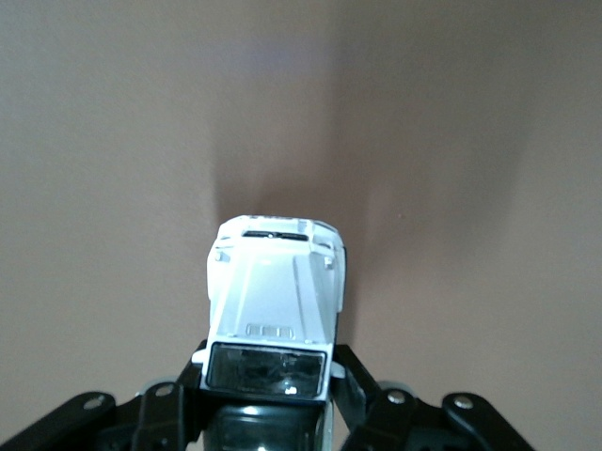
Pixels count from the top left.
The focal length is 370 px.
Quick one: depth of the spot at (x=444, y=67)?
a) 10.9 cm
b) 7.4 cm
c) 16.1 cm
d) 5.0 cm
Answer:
c
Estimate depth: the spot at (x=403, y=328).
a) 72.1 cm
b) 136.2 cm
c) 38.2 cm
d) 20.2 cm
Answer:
d
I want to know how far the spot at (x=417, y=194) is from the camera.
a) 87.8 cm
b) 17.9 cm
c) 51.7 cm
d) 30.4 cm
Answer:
b
